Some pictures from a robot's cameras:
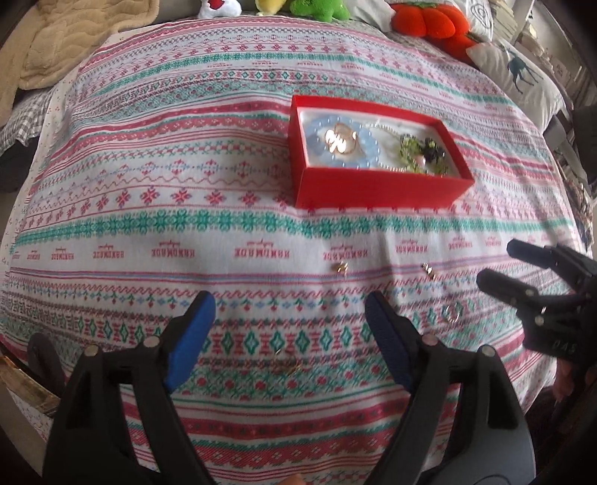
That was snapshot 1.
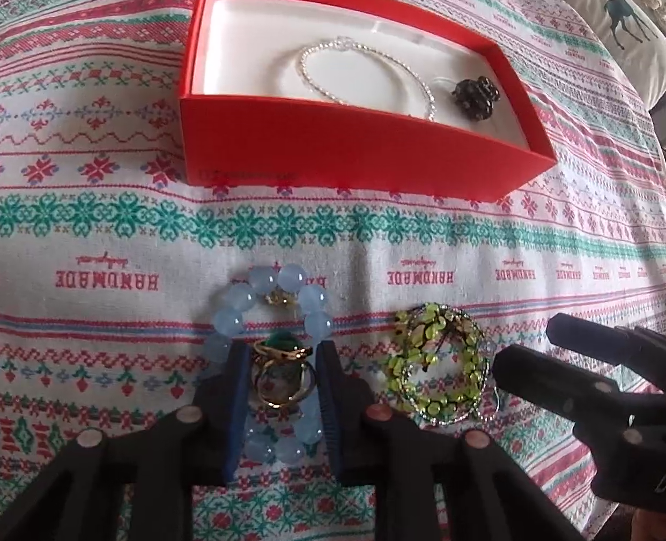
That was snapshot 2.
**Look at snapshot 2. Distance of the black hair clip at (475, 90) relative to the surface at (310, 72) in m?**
0.087

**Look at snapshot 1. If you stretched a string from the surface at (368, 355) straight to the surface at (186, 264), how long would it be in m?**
0.157

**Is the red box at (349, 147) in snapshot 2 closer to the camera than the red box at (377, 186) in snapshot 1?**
Yes

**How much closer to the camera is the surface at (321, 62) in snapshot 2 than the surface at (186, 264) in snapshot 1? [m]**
0.035

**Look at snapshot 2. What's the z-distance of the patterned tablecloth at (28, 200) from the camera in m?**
0.085

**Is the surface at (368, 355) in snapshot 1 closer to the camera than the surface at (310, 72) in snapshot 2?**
No

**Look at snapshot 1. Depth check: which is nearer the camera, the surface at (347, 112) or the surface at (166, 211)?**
surface at (166, 211)

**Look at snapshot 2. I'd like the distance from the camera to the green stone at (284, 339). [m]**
0.124

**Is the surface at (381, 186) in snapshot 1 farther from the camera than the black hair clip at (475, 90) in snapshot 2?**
Yes

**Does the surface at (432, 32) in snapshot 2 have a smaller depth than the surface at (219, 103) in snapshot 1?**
Yes

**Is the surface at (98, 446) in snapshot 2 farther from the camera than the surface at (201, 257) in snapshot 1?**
No

